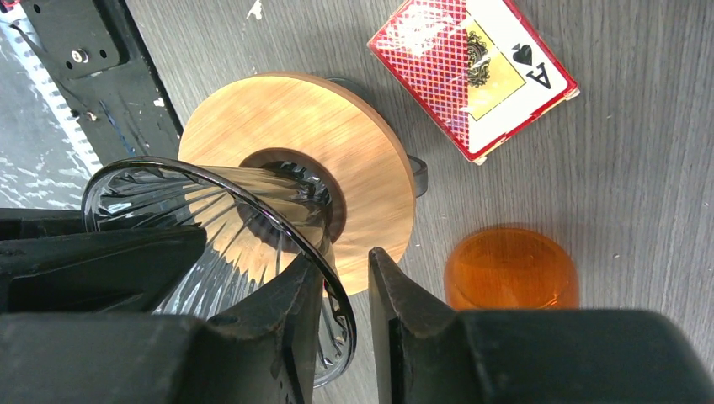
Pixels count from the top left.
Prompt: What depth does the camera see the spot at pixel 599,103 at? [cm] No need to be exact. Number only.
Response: 20

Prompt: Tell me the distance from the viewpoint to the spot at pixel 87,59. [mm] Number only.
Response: 276

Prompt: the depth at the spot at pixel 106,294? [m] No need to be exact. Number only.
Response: 0.13

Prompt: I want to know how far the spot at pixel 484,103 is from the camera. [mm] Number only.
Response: 196

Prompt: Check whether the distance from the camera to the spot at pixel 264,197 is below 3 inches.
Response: No

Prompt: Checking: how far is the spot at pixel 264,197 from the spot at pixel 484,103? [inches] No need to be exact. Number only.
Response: 5

